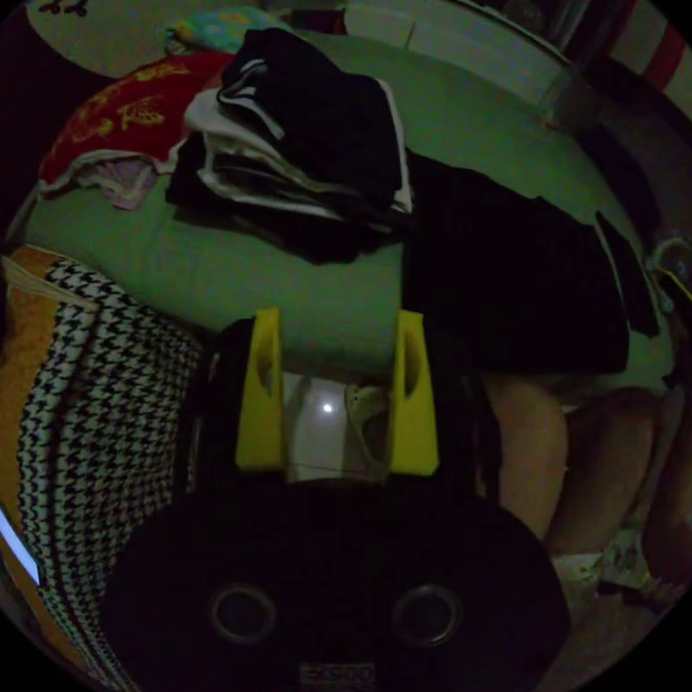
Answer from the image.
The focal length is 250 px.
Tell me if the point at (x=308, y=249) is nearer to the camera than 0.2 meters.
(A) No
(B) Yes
A
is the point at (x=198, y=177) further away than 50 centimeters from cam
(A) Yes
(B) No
B
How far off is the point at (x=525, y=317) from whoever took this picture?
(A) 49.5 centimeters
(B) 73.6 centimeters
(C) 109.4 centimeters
A
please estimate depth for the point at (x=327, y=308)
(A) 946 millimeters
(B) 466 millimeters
B
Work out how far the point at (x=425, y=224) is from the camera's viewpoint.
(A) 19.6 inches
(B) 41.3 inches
A
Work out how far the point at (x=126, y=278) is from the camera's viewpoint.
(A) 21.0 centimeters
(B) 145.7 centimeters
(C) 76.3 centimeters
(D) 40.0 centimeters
D
